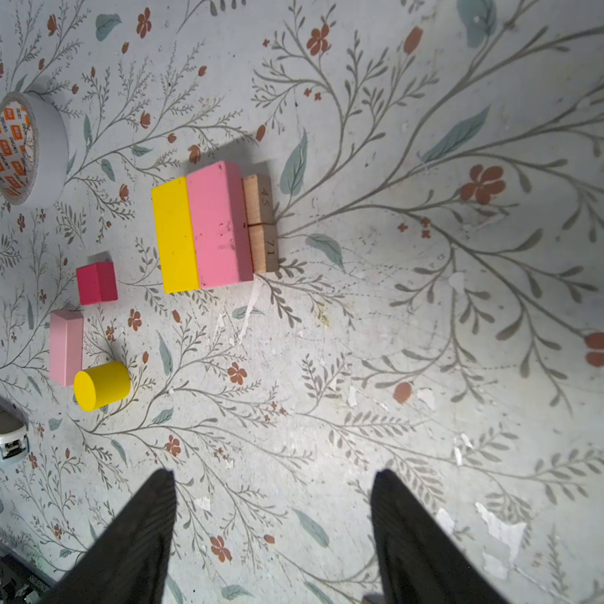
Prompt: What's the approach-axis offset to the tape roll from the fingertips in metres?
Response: 0.302 metres along the approach axis.

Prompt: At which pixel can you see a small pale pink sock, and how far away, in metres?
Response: I can't find the small pale pink sock in this picture.

